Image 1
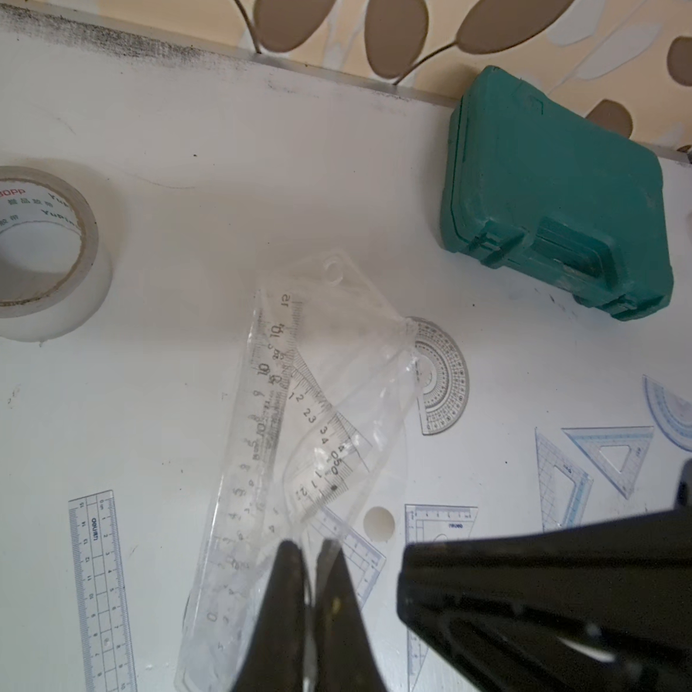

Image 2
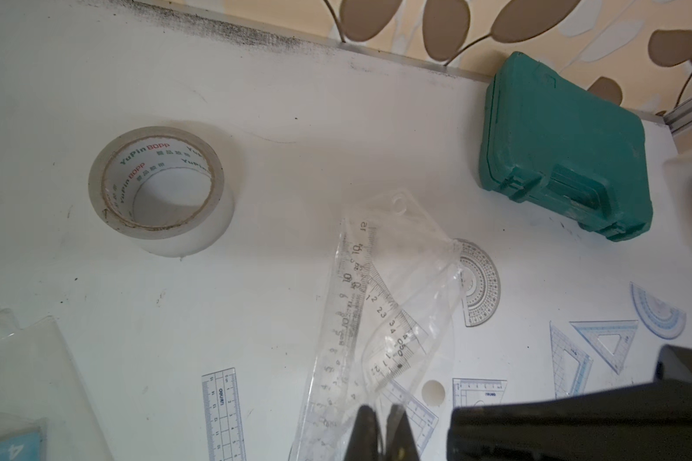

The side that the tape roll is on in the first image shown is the left.
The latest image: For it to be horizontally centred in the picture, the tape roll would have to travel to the right.
